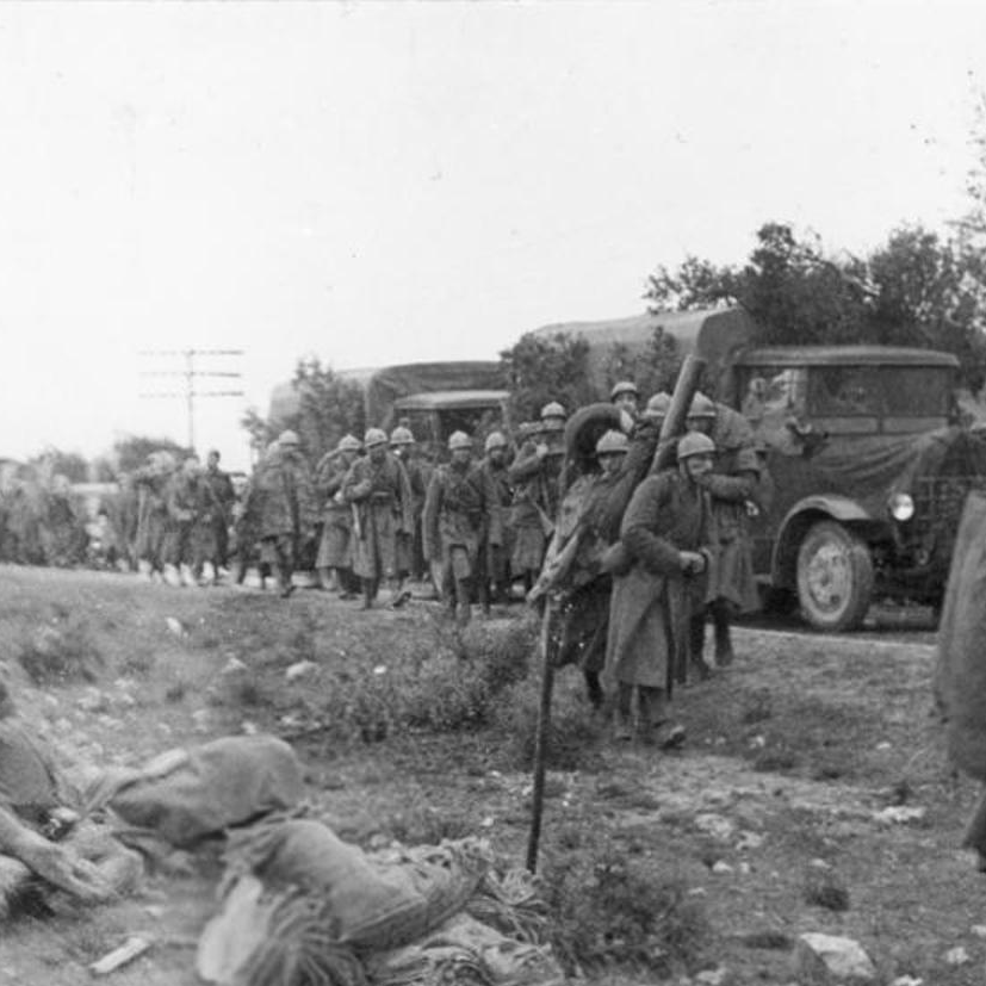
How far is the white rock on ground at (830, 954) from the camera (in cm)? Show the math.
Edges: (795, 952), (874, 964)
Real size ≈ 24.8 cm
Size in the image = √((874 − 795)² + (964 − 952)²) = 80 px
Focal length ≈ 1880 px
Distance = focal length × real size / size in the image = 1880 × 24.8 / 80 = 582.8 cm
